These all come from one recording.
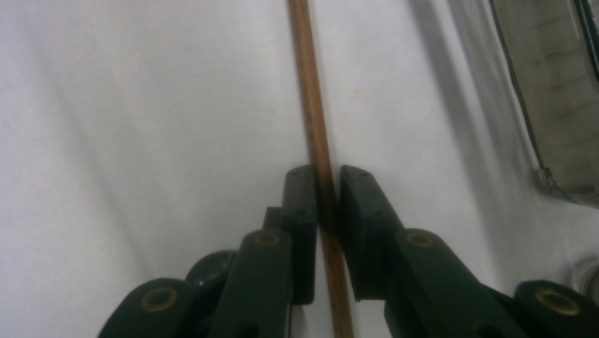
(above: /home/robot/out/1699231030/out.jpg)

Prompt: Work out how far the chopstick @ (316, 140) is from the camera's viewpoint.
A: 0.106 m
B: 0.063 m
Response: A

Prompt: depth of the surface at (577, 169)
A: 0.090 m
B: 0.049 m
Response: A

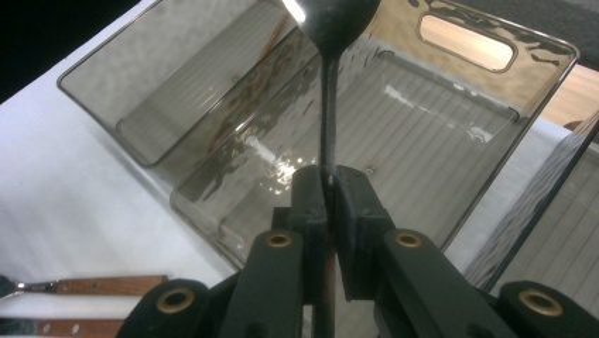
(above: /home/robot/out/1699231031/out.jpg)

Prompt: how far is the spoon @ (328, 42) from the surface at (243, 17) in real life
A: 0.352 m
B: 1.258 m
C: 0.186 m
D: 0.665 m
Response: A

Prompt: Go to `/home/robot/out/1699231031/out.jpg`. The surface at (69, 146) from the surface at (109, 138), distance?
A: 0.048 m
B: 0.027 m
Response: A

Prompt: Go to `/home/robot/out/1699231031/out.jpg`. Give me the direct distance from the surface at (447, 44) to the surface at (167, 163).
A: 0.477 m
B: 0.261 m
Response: B

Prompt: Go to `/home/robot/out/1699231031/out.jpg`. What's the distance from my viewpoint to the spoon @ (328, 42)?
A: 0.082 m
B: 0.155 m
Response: A

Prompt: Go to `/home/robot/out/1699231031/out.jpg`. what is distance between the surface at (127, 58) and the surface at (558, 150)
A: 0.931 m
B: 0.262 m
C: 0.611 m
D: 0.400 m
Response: D

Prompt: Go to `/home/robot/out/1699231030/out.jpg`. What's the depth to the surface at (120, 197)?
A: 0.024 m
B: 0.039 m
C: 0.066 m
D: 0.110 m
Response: D

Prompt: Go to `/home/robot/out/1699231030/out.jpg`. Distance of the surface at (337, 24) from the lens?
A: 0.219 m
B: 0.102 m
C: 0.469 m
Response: B

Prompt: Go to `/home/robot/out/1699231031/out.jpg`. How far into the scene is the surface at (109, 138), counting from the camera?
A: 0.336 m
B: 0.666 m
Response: A

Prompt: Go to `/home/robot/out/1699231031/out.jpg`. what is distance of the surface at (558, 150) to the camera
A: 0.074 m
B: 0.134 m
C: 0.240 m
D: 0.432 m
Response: C

